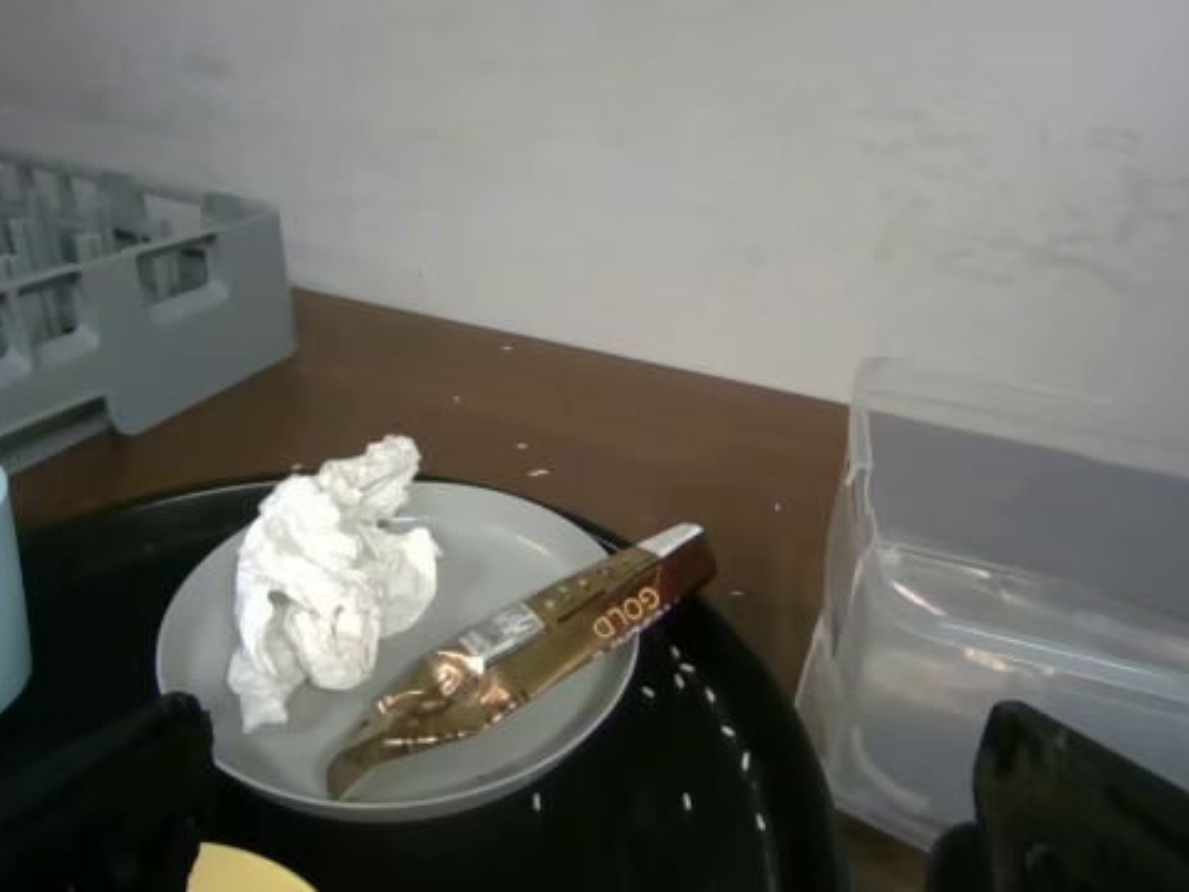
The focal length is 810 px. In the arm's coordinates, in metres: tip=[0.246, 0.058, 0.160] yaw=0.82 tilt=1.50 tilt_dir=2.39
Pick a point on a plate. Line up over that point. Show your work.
Plate: at (211, 618)
Going straight down, the gripper lands: below the picture
Error right in the picture ≈ -0.141 m
Error up in the picture ≈ 0.183 m
Picture right, in the arm's axes = (cos(yaw), sin(yaw)) = (cos(0.82), sin(0.82)) = (0.682, 0.731)
Picture up, in the arm's axes = (-sin(yaw), cos(yaw)) = (-0.731, 0.682)
Move = error right × picture right + error up × picture up = -0.141 × (0.682, 0.731) + 0.183 × (-0.731, 0.682) = (-0.230, 0.022) m
New position = tip + move = (0.246, 0.058) + (-0.230, 0.022) = (0.016, 0.080) m
Distance to move = √((-0.230)² + 0.022²) = 0.231 m
Lined up already (within 0.02 m)? 0.231 ≥ 0.02, so no
